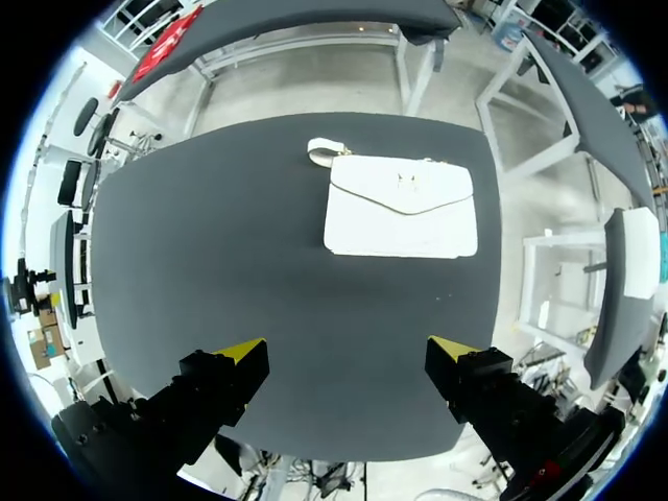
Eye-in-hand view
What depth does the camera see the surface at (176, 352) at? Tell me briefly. 34.3 cm from the camera.
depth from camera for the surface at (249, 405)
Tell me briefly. 33.2 cm from the camera.
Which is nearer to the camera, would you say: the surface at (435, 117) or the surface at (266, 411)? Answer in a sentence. The surface at (266, 411) is nearer the lens.
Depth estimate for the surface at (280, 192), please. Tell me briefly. Somewhere near 32.9 cm.
